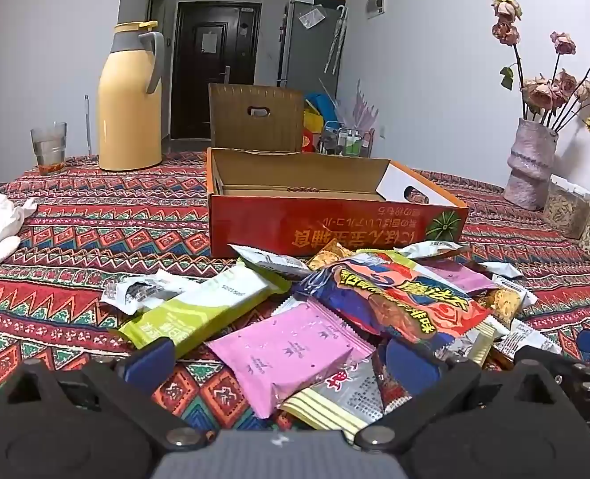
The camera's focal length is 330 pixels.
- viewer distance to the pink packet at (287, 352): 20.8 centimetres
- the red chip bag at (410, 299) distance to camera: 20.4 centimetres
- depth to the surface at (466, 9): 107.1 centimetres
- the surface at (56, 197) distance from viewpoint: 45.1 centimetres
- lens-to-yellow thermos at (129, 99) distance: 54.0 centimetres
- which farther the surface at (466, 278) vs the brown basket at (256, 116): The brown basket at (256, 116)
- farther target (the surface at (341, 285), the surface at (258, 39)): The surface at (258, 39)
